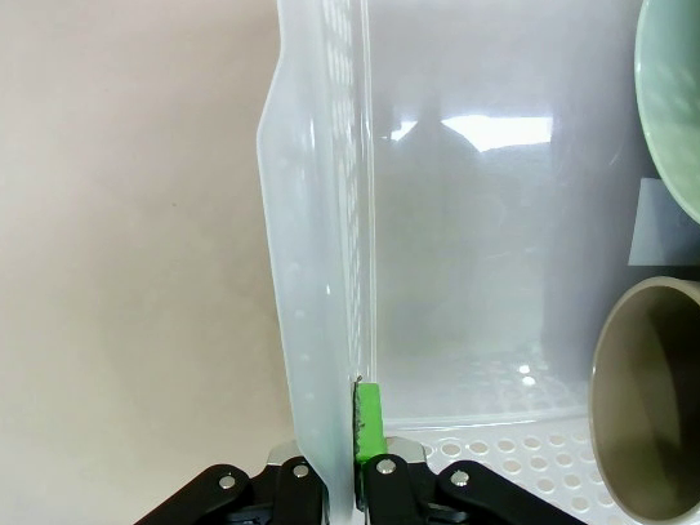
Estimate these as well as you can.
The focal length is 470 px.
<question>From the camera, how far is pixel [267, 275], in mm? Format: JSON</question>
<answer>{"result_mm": 182}</answer>
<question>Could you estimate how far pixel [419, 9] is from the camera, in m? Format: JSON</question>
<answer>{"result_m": 0.144}</answer>
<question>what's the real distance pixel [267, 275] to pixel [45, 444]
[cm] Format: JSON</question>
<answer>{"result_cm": 20.3}</answer>
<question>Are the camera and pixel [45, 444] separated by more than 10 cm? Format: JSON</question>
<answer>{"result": true}</answer>
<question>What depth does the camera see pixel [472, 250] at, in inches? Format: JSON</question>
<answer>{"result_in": 6.9}</answer>
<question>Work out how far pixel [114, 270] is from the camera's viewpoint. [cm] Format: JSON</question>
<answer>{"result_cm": 18.6}</answer>
